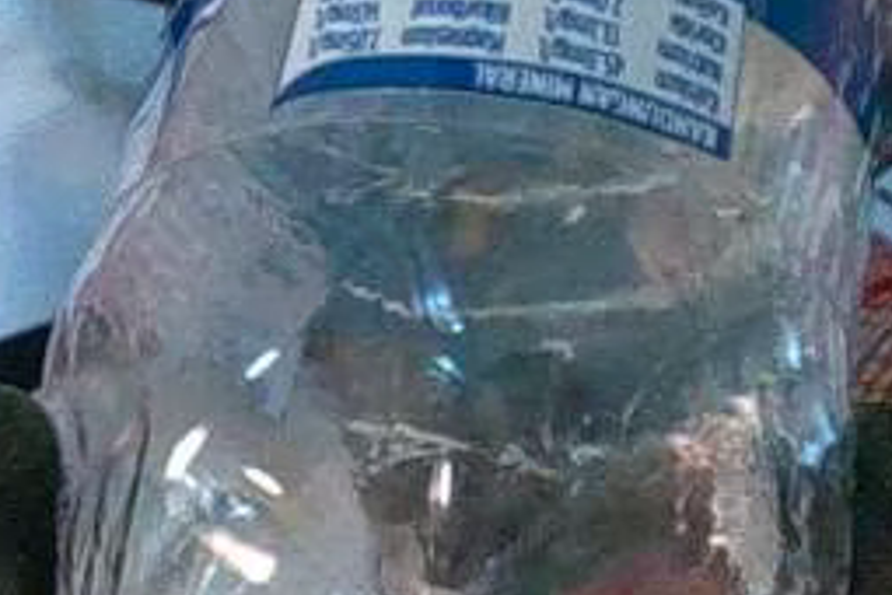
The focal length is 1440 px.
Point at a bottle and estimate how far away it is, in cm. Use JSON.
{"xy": [470, 365], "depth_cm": 8.7}
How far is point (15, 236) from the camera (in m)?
0.147
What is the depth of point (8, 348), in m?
0.147
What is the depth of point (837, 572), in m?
0.092
